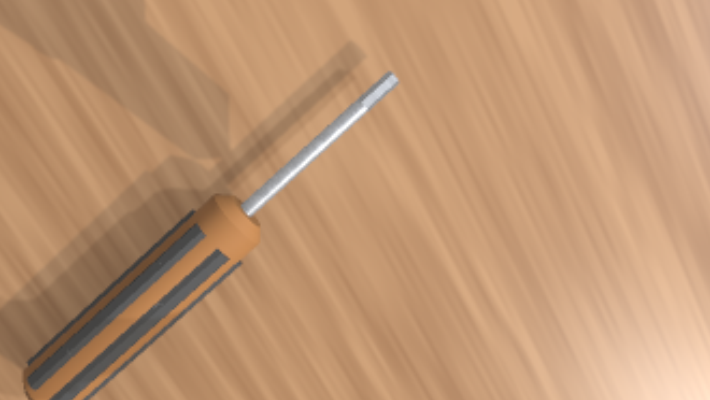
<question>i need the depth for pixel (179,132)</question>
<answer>roughly 17.7 cm</answer>
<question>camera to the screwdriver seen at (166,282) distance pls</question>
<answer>roughly 16.6 cm</answer>
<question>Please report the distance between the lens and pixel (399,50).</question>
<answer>roughly 17.9 cm</answer>
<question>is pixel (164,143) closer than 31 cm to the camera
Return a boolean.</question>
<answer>true</answer>
